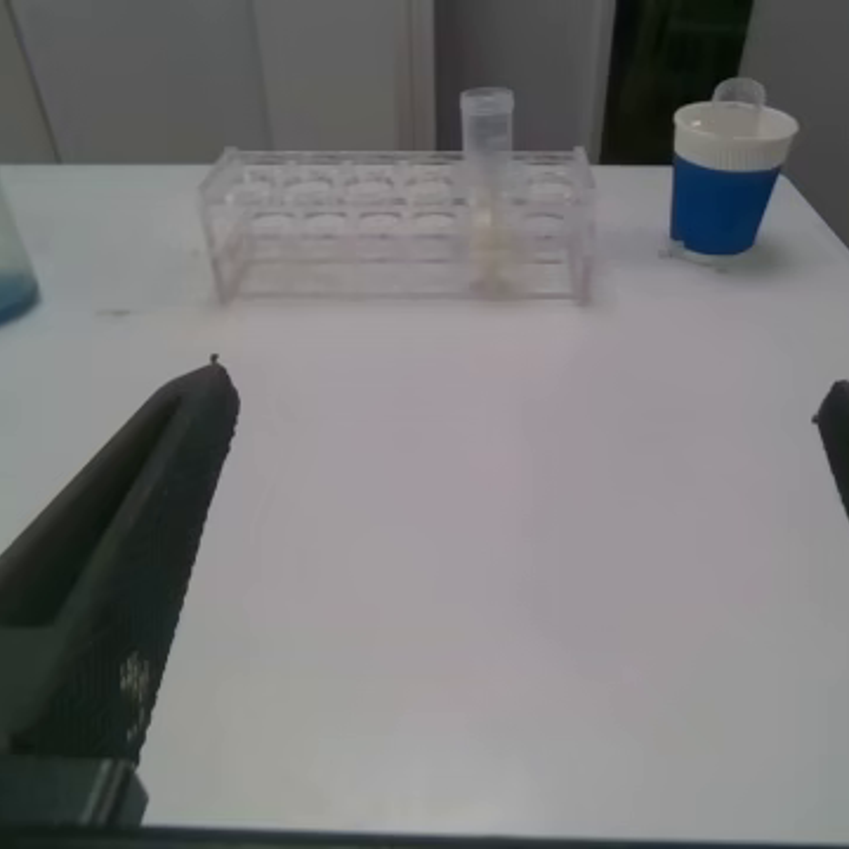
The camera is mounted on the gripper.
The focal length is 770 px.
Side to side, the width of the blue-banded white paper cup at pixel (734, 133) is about 7 centimetres.
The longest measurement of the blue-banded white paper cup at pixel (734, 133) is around 12 centimetres.
